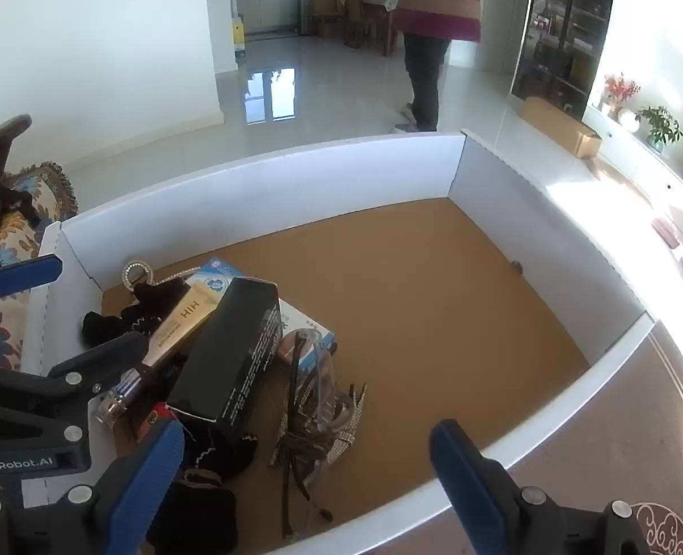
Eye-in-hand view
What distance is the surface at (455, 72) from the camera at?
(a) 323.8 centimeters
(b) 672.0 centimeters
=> (a)
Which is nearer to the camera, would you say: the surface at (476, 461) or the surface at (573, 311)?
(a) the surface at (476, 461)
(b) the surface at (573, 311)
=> (a)
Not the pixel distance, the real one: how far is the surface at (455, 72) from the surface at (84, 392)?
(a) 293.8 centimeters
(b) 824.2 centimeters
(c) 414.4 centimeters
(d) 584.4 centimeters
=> (c)
